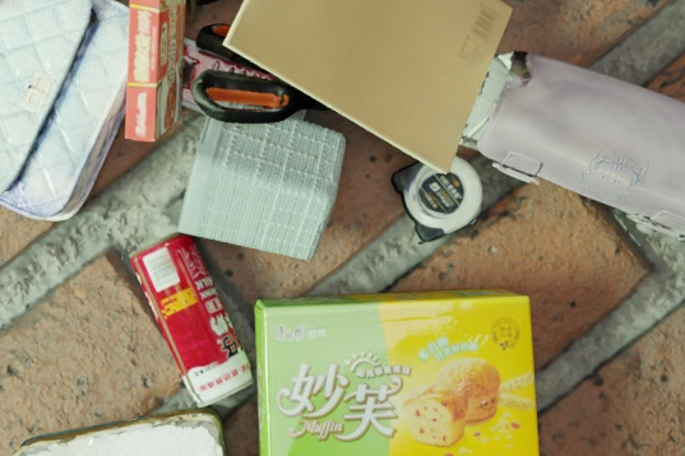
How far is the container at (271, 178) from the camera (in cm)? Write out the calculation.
Edges: (193, 164), (337, 195)
True span ~ 11.5 cm
Apparent span = sqrt((337 - 193)**2 + (195 - 164)**2) = 147 px
Focal length ~ 1170 px
Distance = focal length * true span / apparent span = 1170 * 11.5 / 147 = 91.5 cm
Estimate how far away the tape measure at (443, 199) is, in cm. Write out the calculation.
Edges: (405, 211), (479, 176)
True span ~ 6.6 cm
Apparent span = sqrt((479 - 405)**2 + (211 - 176)**2) = 82 px
Distance = focal length * true span / apparent span = 1170 * 6.6 / 82 = 94.2 cm
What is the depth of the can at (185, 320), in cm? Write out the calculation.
Edges: (159, 242), (230, 397)
True span ~ 13.6 cm
Apparent span = sqrt((230 - 159)**2 + (397 - 242)**2) = 170 px
Distance = focal length * true span / apparent span = 1170 * 13.6 / 170 = 93.6 cm
